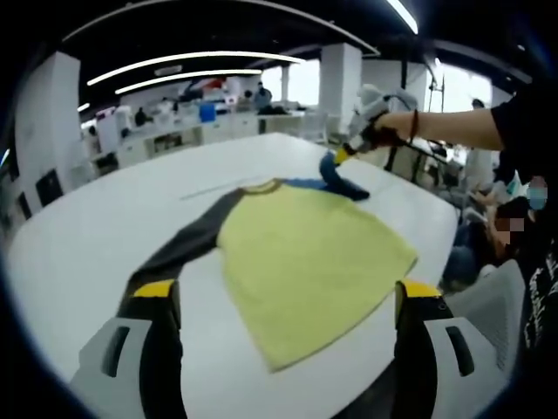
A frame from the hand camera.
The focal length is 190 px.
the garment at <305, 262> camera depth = 29.6 centimeters.
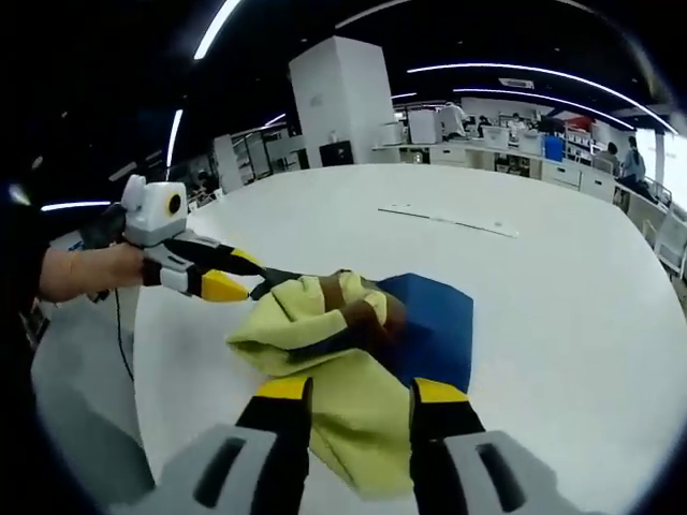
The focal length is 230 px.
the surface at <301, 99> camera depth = 246.1 centimeters.
